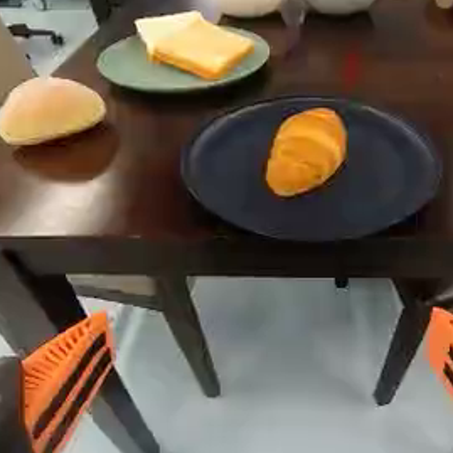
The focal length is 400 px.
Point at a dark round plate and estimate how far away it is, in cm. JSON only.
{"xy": [386, 179], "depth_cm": 37.1}
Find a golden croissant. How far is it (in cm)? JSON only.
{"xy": [309, 150], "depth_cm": 35.2}
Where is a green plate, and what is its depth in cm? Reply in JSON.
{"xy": [125, 64], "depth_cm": 54.4}
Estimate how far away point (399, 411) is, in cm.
88.6
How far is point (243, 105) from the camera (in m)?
0.49
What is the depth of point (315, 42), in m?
0.63
